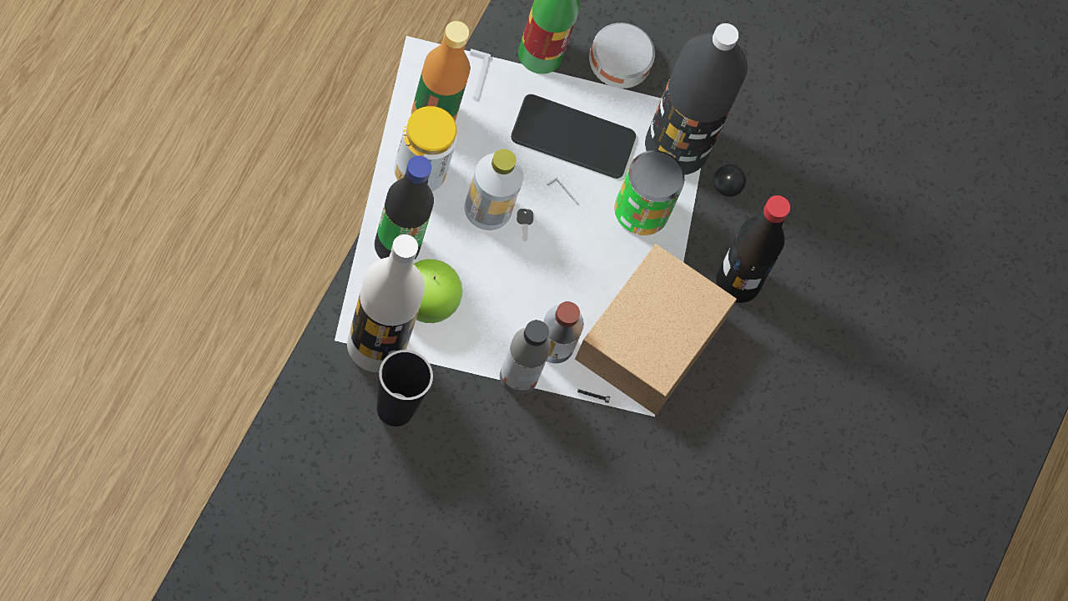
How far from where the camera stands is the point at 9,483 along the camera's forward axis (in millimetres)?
4816

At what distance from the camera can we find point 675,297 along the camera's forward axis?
4088 mm

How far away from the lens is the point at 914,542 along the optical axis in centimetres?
407.6

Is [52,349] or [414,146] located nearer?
[414,146]

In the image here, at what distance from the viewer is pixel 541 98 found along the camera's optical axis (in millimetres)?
4241

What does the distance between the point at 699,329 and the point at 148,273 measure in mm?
1229

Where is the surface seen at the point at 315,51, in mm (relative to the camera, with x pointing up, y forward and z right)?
(406, 5198, -356)

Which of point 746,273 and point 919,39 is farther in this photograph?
point 919,39

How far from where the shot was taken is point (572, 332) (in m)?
4.03

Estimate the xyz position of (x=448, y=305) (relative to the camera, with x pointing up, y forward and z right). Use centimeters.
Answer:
(-0.6, 404.0, -10.8)

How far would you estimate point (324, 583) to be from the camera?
3.93 meters

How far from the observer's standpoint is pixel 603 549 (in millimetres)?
4005

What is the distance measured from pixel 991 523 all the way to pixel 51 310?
160.0 cm

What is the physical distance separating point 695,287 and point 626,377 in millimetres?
152

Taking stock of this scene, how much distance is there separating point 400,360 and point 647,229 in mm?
412

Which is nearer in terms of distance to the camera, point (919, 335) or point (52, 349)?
point (919, 335)

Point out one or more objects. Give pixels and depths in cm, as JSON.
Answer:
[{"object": "can", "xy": [622, 55], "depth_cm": 425.6}, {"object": "bottle", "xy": [526, 358], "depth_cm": 397.3}]

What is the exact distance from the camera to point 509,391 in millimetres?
4070
